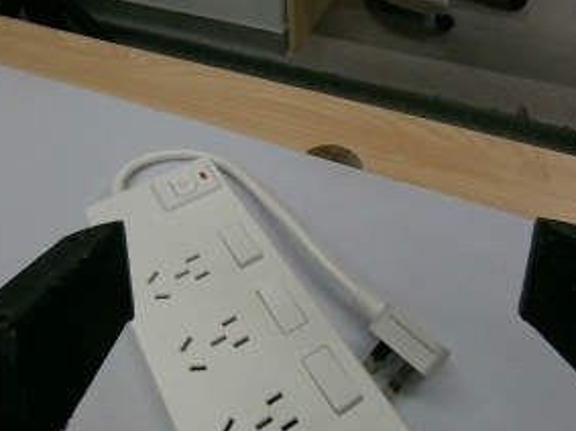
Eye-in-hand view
**From the camera's point of view, is the plug at column 406, row 348 or the surface at column 406, row 110 farther away? Answer in a sentence.**
Of the surface at column 406, row 110 and the plug at column 406, row 348, the more distant from the viewpoint is the surface at column 406, row 110.

**From the camera's point of view, is the surface at column 82, row 379 or the strip at column 243, row 322 farther away? Answer in a sentence.**
Of the strip at column 243, row 322 and the surface at column 82, row 379, the more distant from the viewpoint is the strip at column 243, row 322.

**From the camera's point of view, is the surface at column 294, row 371 or the surface at column 548, row 11 farther away? Answer in a sentence.**
Of the surface at column 548, row 11 and the surface at column 294, row 371, the more distant from the viewpoint is the surface at column 548, row 11.

